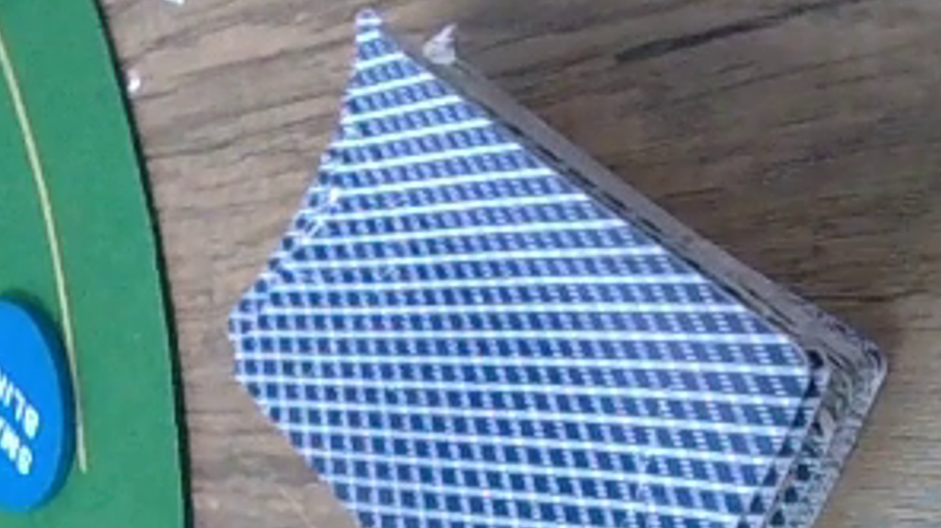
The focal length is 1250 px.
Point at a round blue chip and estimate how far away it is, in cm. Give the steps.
Position in the image: (11, 383)
Endpoints: (5, 299), (20, 509)
Apparent span = √((20 − 5)² + (509 − 299)²) = 211 px
True span ≈ 4.8 cm
Distance = focal length × true span / apparent span = 1250 × 4.8 / 211 = 28.4 cm
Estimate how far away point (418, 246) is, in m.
0.17
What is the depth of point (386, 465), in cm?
17.1
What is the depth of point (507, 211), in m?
0.16
